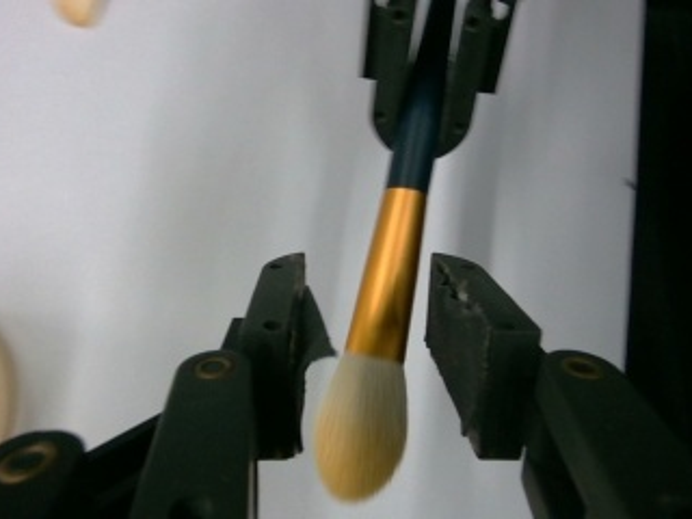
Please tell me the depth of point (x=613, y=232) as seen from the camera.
0.186 m, roughly.
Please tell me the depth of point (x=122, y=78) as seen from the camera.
0.244 m, roughly.
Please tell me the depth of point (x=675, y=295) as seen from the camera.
0.212 m, roughly.
